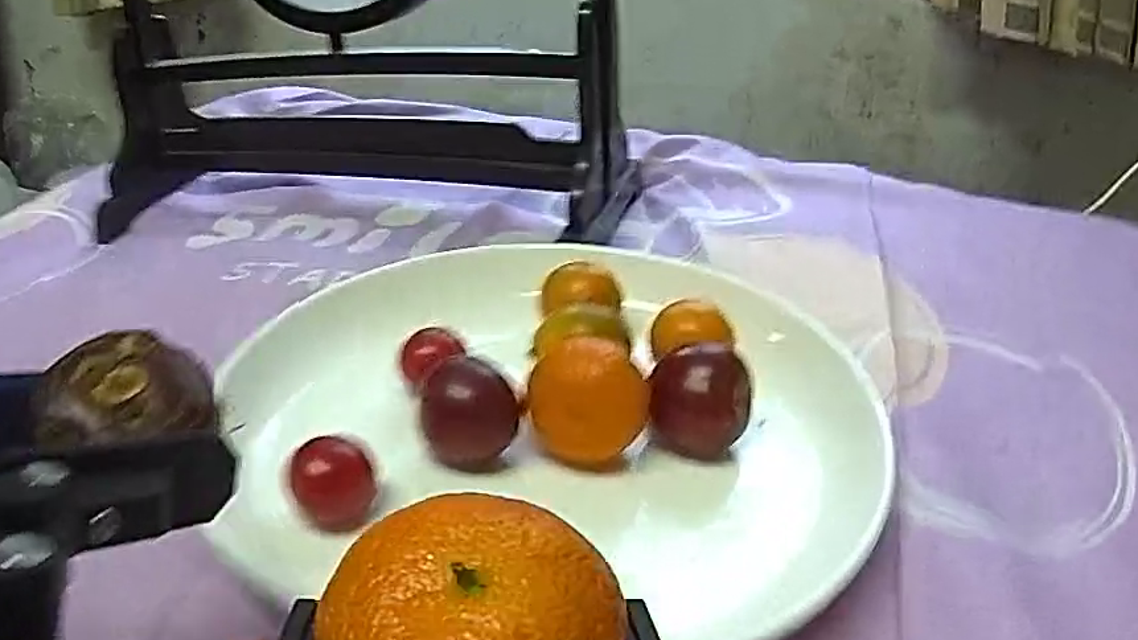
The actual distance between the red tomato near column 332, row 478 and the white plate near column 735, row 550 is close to 13.8 centimeters.
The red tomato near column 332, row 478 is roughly 3.0 centimeters across.
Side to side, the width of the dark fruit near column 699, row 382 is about 3.7 centimeters.
